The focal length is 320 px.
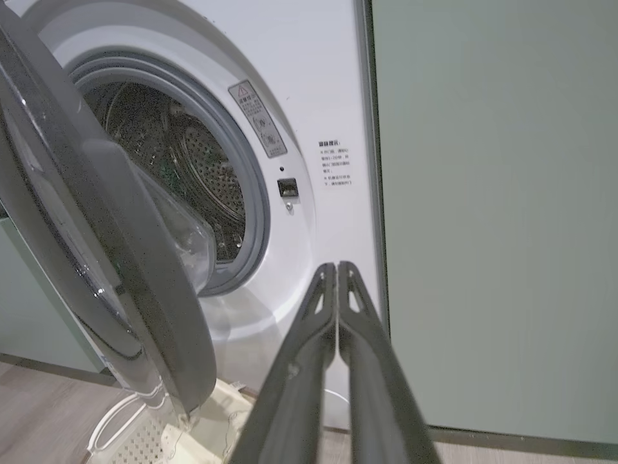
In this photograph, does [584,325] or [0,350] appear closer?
[584,325]

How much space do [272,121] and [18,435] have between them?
3.141ft

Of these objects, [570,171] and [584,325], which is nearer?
[570,171]

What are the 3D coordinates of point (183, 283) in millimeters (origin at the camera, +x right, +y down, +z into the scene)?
(-82, 34, 214)

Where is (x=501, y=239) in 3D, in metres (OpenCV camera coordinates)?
(0.198, 0.008, 0.308)

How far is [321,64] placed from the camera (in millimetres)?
281

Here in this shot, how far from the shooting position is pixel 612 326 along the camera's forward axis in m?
0.32

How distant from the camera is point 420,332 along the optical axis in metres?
0.40

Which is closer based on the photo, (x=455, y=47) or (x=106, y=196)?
(x=106, y=196)

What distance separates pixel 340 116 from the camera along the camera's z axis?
0.30 m

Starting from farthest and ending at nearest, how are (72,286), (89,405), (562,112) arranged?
(89,405) → (72,286) → (562,112)

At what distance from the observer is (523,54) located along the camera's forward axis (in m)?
0.23

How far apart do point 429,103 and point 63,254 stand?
53.5 cm

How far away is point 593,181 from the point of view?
0.846 ft

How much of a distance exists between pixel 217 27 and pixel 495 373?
51.4 cm

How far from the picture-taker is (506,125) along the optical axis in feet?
0.85

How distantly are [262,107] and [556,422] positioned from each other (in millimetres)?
579

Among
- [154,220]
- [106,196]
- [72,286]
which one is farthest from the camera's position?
[72,286]

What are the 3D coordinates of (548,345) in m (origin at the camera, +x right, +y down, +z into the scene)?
(0.291, 0.139, 0.353)

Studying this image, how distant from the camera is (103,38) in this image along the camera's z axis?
353mm

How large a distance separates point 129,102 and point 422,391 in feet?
2.01

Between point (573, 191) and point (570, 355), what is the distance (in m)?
0.22

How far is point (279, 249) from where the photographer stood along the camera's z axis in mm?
423
